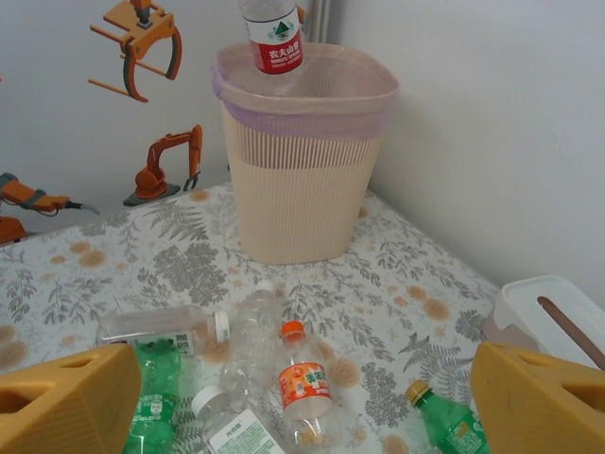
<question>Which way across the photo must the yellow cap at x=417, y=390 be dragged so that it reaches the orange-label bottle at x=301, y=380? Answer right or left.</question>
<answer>left</answer>
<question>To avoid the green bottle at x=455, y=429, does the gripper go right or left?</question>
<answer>left</answer>
